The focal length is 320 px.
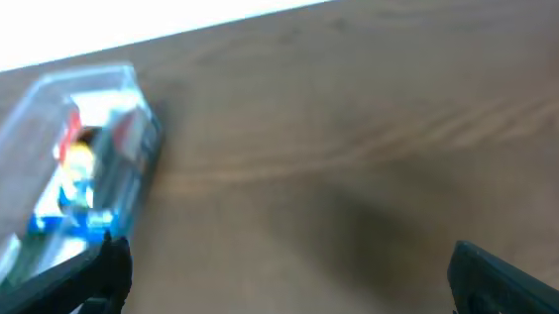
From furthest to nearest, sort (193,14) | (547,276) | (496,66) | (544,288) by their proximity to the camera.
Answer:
(193,14), (496,66), (547,276), (544,288)

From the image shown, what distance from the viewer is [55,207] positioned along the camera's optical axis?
0.355 metres

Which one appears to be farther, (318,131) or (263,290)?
(318,131)

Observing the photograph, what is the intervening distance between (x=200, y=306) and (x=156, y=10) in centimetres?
47.9

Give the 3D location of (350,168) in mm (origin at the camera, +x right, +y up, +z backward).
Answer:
(78, -13, -350)

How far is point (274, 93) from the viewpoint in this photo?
44.1cm

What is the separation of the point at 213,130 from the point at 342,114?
0.549 ft

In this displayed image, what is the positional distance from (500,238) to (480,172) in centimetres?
6.8

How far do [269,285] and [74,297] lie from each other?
0.795 ft

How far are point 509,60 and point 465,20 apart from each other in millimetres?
101

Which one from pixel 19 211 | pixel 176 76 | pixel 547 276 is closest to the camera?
pixel 547 276

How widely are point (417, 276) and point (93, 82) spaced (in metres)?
0.415

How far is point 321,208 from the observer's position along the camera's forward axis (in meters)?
0.330

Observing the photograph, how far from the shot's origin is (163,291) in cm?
31.4

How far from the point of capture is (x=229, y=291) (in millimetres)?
301

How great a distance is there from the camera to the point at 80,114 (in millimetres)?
433

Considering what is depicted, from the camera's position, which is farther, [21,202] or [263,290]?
[21,202]

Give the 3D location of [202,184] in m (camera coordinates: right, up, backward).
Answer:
(-0.089, -0.032, -0.377)

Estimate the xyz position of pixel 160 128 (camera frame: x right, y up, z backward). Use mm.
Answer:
(-159, 39, -433)

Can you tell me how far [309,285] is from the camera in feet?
0.950

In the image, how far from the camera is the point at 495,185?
30.6 centimetres

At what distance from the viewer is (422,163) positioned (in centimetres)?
33.5

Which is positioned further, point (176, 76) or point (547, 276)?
point (176, 76)
